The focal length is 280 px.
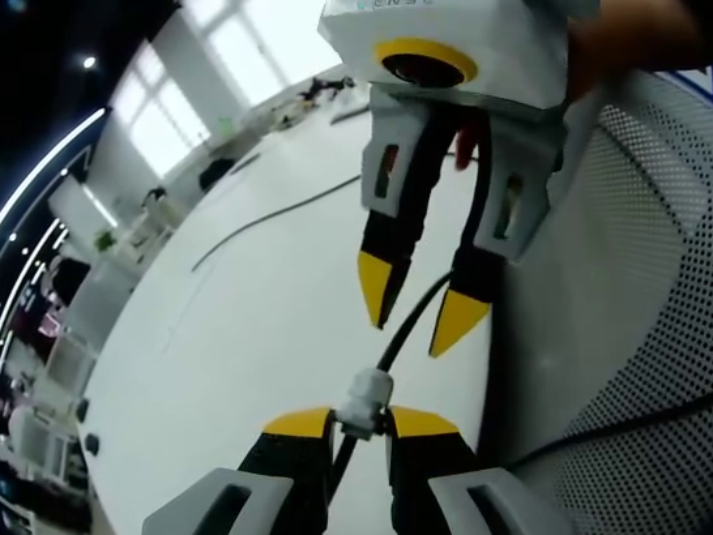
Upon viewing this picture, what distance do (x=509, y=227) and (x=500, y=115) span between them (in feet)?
0.147

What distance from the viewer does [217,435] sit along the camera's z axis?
276 mm

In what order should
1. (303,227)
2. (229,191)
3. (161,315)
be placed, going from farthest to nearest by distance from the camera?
1. (229,191)
2. (161,315)
3. (303,227)

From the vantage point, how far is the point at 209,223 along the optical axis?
0.819 meters

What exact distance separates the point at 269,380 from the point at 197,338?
21.8 cm

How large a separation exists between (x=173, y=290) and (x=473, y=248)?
0.747 m

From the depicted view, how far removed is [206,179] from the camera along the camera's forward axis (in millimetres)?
1381

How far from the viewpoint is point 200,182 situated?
55.07 inches

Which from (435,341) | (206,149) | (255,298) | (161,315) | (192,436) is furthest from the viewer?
(206,149)

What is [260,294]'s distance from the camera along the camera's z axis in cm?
43.0

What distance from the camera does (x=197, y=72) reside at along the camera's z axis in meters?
1.902

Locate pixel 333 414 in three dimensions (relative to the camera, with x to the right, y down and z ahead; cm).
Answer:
(-0.9, 5.8, 9.9)

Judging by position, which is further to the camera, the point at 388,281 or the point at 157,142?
the point at 157,142

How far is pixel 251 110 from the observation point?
222.1cm

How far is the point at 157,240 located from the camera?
2.249 metres

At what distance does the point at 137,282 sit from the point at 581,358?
1582 millimetres

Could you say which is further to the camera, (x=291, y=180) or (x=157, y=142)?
(x=157, y=142)

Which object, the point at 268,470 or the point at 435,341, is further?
the point at 435,341

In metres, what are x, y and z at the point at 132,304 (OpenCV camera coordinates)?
(-0.812, 0.119, 0.752)

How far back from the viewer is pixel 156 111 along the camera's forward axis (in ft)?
7.457

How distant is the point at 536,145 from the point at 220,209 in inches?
37.95

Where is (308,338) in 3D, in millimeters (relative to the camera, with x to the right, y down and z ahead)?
(-58, 86, 326)

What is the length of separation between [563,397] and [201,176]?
1.764 m
